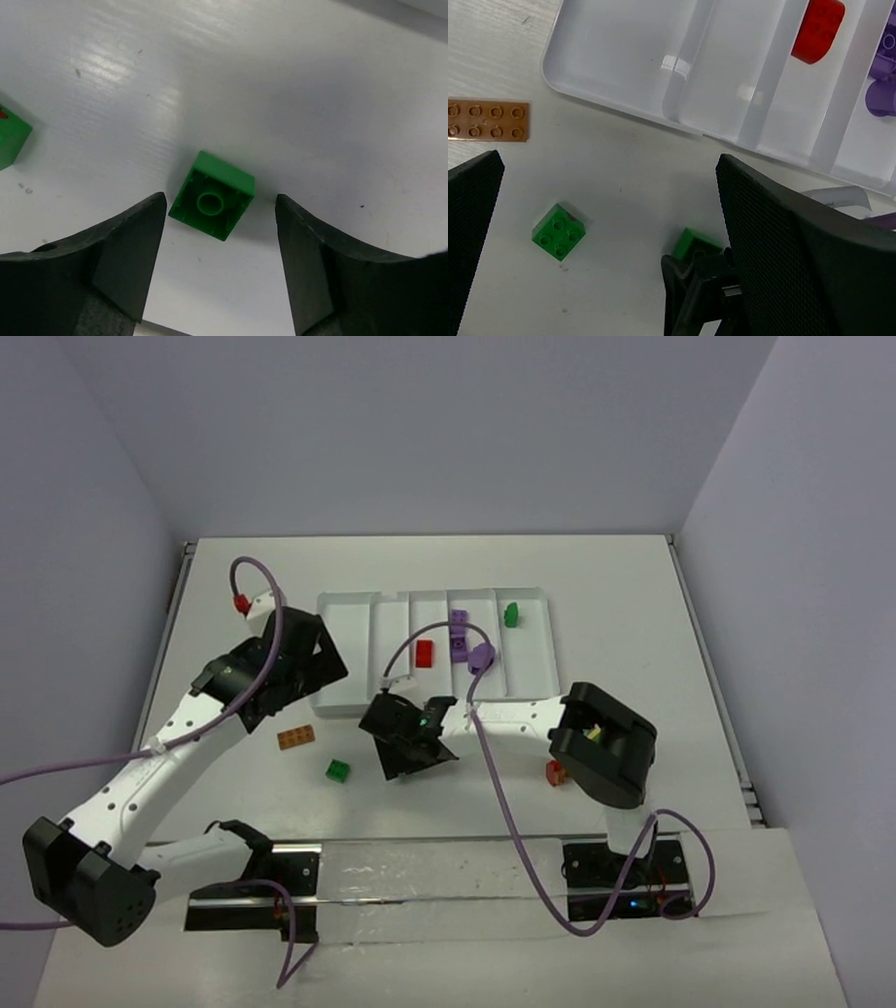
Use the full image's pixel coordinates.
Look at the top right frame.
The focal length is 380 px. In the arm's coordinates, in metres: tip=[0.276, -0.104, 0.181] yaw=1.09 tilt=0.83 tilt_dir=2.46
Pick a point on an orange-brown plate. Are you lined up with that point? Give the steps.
Orange-brown plate: at (485, 120)
Going straight down, the gripper lands at: (572, 120)
Error right in the picture ≈ -0.068 m
Error up in the picture ≈ 0.000 m
Picture right, in the arm's axes = (cos(yaw), sin(yaw)) = (cos(1.09), sin(1.09)) = (0.462, 0.887)
Picture up, in the arm's axes = (-sin(yaw), cos(yaw)) = (-0.887, 0.462)
Move = error right * picture right + error up * picture up = -0.068 * (0.462, 0.887) + 0.000 * (-0.887, 0.462) = (-0.031, -0.060) m
Goal = tip + move = (0.276, -0.104) + (-0.031, -0.060) = (0.245, -0.164) m
Length of the move = sqrt((-0.031)^2 + (-0.060)^2) = 0.068 m
Lined up (within 0.02 m)? 0.068 >= 0.02, so no
